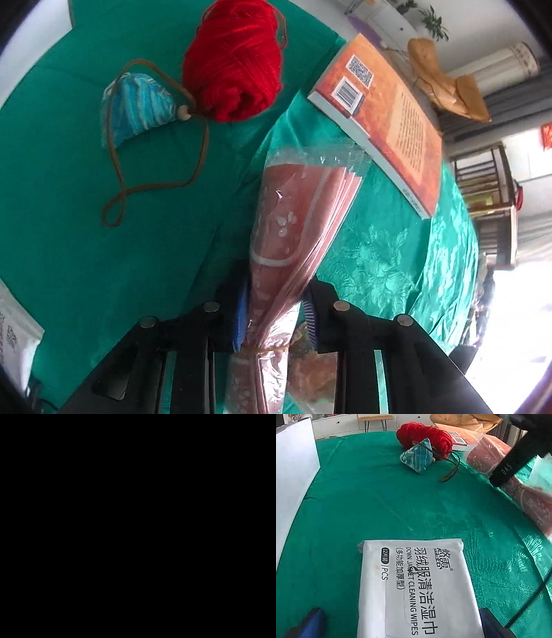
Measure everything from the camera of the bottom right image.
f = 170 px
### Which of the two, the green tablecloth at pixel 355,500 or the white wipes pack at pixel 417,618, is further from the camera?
The green tablecloth

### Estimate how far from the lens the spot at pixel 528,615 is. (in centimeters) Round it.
10 centimetres

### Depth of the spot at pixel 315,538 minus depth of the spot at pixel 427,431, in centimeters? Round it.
-12 centimetres

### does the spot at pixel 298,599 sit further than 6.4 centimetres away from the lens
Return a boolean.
True

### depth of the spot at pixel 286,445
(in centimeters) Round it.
14 centimetres

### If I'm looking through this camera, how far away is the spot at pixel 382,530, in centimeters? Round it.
16 centimetres

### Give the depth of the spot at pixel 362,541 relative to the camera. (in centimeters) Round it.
14 centimetres

